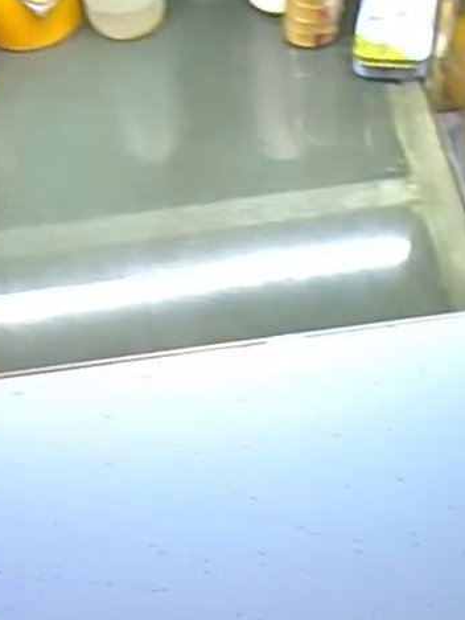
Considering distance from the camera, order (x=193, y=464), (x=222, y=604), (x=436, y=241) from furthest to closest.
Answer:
(x=436, y=241) → (x=193, y=464) → (x=222, y=604)

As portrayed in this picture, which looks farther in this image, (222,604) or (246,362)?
(246,362)

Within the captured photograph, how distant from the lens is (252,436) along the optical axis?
1.507ft

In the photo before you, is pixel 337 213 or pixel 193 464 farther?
pixel 337 213

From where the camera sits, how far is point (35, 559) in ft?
1.386

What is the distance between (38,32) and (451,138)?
38.1 cm

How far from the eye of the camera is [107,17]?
2.321ft

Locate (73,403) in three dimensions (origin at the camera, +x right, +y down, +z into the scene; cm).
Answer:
(-10.4, 6.2, 48.0)

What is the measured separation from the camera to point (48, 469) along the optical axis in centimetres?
45.3

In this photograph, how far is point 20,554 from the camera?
0.424m

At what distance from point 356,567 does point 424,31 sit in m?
0.456

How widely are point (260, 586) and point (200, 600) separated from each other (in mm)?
35

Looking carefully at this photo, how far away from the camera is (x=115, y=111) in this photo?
74.6 cm

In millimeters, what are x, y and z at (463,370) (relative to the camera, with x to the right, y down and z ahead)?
(149, 40, 481)

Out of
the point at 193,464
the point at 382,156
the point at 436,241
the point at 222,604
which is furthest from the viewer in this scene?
the point at 382,156

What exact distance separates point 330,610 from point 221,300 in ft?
0.723

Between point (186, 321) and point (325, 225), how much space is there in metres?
0.133

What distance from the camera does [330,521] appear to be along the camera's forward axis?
423 mm

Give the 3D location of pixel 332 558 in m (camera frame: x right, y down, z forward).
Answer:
(0.057, 0.141, 0.411)

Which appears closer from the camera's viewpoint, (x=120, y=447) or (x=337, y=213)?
(x=120, y=447)

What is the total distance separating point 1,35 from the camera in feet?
2.245

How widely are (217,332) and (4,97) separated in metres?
0.347

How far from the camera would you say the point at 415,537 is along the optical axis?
1.367 ft
